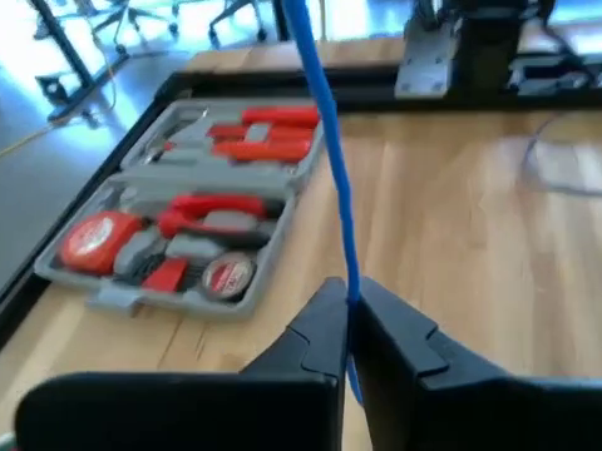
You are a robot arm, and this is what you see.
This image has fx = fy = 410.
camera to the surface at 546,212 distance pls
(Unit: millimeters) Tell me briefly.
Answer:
Maybe 303 millimeters.
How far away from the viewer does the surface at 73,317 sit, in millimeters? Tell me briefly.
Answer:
Around 320 millimeters.
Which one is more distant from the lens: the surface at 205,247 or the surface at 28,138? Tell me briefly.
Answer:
It's the surface at 28,138.
